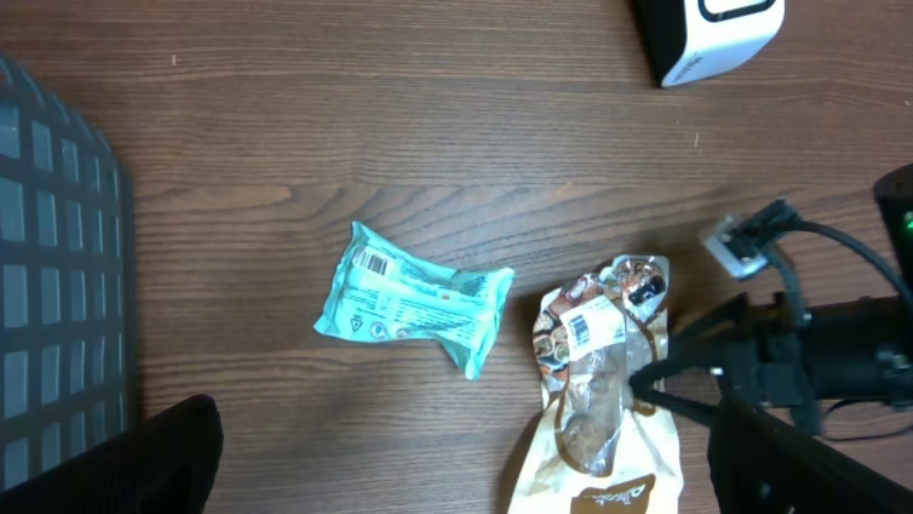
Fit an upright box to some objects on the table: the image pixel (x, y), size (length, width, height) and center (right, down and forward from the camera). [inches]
teal plastic wrapper: [380, 293]; [4.8, 3.2, 1.5]; [-1.2, 1.2, 13.4] in

